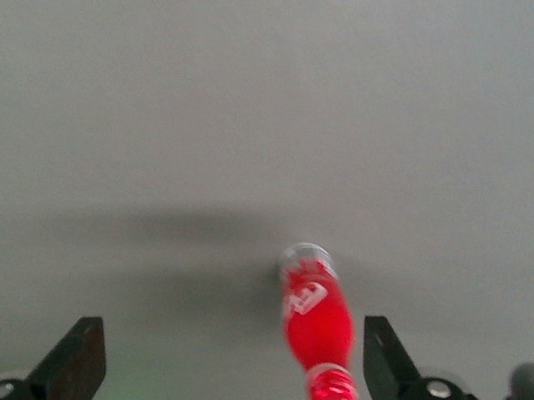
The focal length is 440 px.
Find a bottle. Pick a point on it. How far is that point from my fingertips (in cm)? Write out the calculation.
Where the fingertips would meet: at (229, 324), depth ≈ 15.5 cm
Bottle: at (316, 316), depth ≈ 30.3 cm
Forward = object depth - fingertip depth = 30.3 - 15.5 = 14.8 cm
Right of the fingertips ≈ 5.1 cm
Down from the fingertips ≈ 4.5 cm
Distance = √(forward² + right² + down²) = √(14.8² + 5.1² + 4.5²) = 16.3 cm
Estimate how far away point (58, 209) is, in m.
0.42
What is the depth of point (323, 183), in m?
0.41
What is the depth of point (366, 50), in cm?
38.3
